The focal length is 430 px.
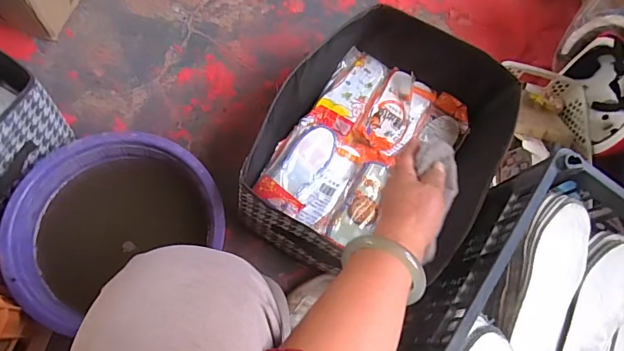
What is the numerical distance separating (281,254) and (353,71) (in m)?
0.371

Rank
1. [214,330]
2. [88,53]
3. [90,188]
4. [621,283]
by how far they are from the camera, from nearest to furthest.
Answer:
[214,330] < [621,283] < [90,188] < [88,53]

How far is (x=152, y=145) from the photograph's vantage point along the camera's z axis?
662mm

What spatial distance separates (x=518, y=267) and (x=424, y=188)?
28.9 cm

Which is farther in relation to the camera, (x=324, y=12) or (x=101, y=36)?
(x=324, y=12)

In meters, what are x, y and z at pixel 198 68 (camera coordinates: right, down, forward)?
(-0.224, -0.211, 0.847)

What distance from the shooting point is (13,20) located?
2.540 feet

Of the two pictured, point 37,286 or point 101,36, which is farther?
point 101,36

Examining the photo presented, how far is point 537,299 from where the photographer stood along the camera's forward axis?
564mm

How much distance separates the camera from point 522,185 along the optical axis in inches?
24.93

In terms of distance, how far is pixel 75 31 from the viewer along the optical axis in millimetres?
819

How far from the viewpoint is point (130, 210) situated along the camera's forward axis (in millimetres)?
687

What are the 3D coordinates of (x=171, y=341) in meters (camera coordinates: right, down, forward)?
(-0.079, 0.093, 0.241)

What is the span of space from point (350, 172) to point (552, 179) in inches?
12.26

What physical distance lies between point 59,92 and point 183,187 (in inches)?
11.69

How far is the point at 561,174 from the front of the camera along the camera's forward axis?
0.560m

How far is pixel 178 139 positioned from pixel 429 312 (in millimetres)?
519

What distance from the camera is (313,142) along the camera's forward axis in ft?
2.441

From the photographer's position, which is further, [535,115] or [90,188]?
[535,115]

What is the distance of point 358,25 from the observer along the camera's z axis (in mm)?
758

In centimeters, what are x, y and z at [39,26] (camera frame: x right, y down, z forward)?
(-48.4, -26.5, 76.3)

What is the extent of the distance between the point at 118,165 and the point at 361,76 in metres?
0.460

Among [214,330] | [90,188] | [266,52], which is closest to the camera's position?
[214,330]
